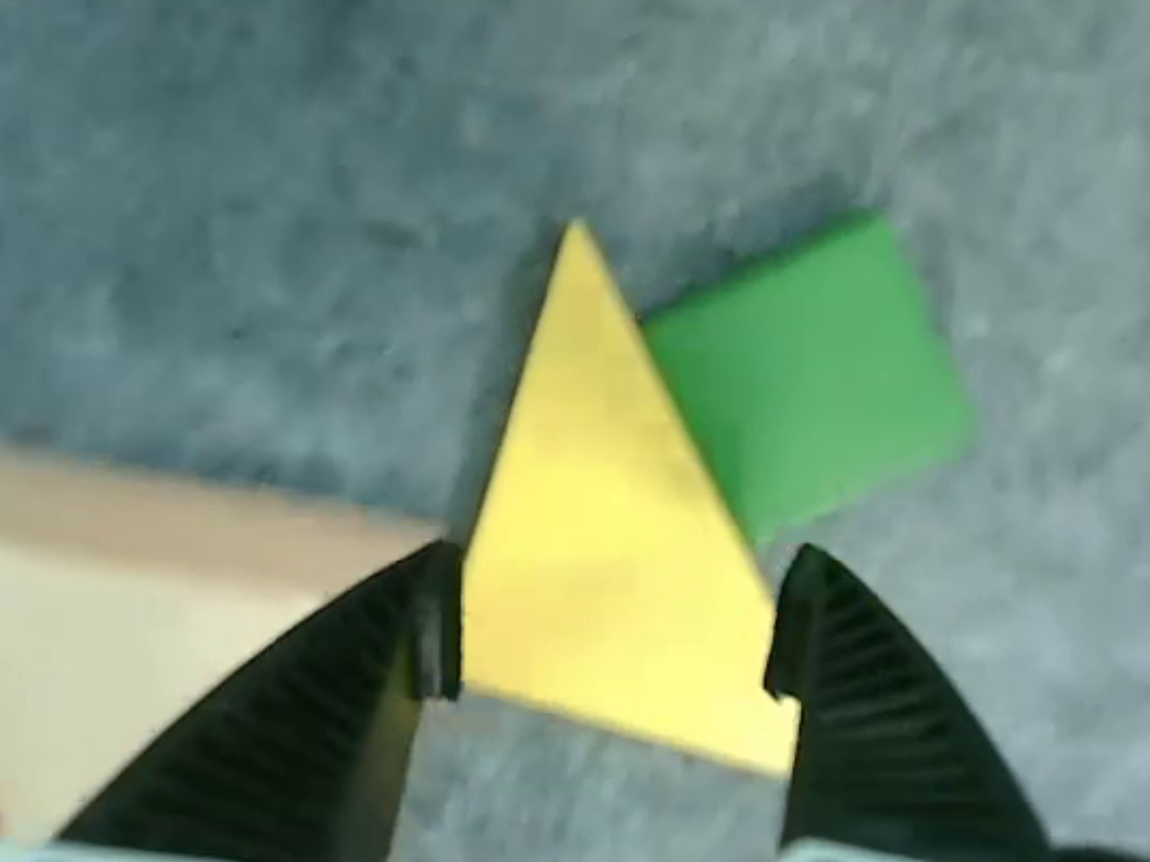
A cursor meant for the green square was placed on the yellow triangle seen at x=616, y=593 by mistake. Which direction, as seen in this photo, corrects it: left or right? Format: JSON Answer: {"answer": "right"}
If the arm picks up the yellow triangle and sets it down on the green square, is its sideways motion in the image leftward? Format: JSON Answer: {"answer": "no"}
